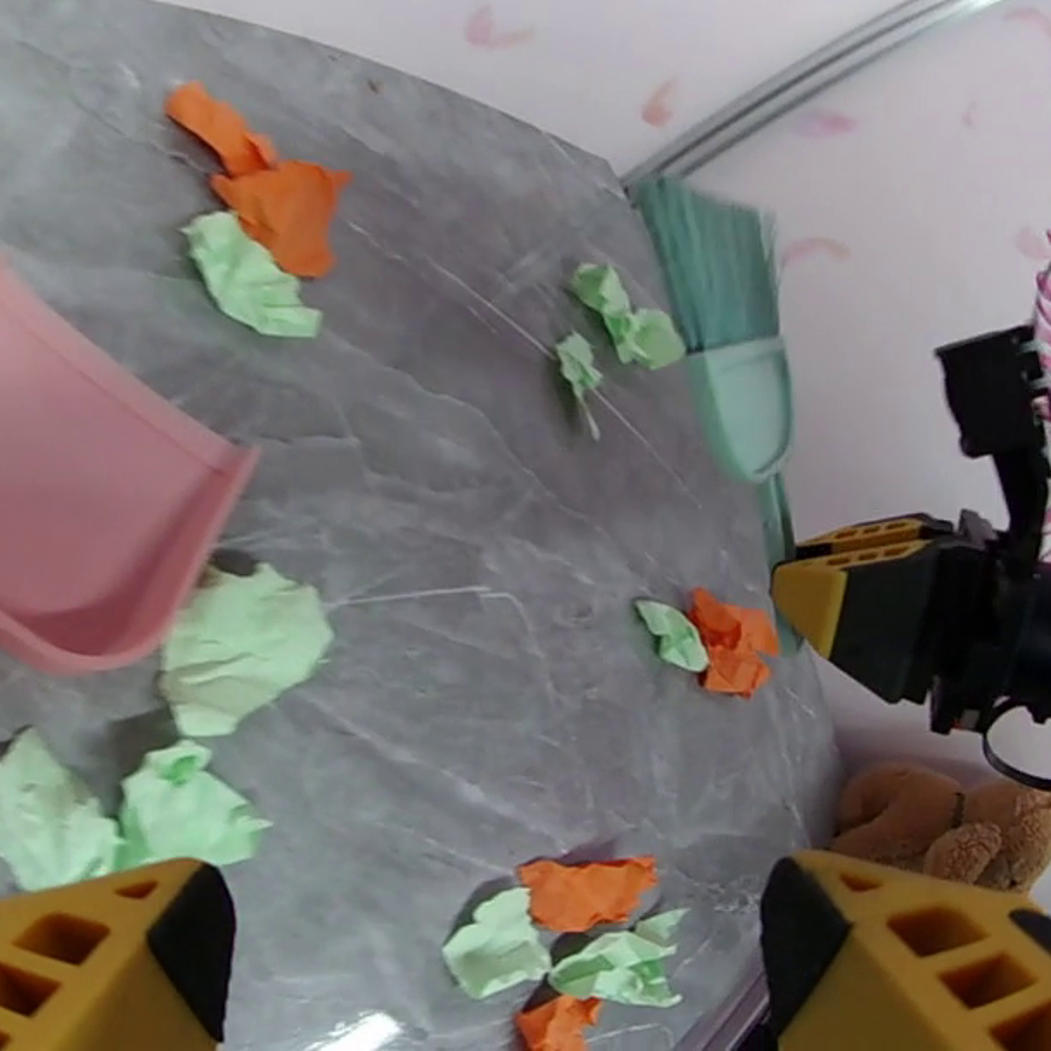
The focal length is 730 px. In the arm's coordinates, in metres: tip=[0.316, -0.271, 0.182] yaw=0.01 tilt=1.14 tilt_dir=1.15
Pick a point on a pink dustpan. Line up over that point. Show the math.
Pink dustpan: at (21, 467)
Going straight down, the gripper lands at: (156, 866)
Error right in the picture ≈ -0.078 m
Error up in the picture ≈ 0.123 m
Picture right, in the arm's axes = (cos(yaw), sin(yaw)) = (cos(0.01), sin(0.01)) = (1.000, 0.010)
Picture up, in the arm's axes = (-sin(yaw), cos(yaw)) = (-0.010, 1.000)
Move = error right * picture right + error up * picture up = -0.078 * (1.000, 0.010) + 0.123 * (-0.010, 1.000) = (-0.079, 0.122) m
Goal = tip + move = (0.316, -0.271) + (-0.079, 0.122) = (0.237, -0.149) m
Distance to move = sqrt((-0.079)^2 + 0.122^2) = 0.145 m
Lined up before the move (within 0.02 m)? 0.145 >= 0.02, so no
